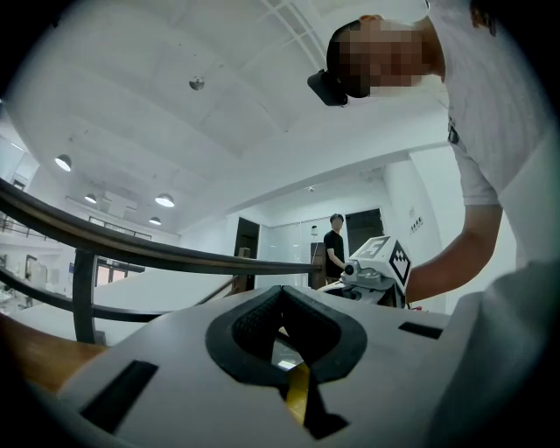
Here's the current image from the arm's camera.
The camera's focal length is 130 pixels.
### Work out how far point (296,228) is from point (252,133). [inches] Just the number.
121.5

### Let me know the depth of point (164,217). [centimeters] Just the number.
504.8

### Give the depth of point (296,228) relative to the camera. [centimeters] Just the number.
435.4

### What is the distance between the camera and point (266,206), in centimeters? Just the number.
501.5

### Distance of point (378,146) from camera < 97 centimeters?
No.

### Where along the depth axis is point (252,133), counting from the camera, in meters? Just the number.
2.878

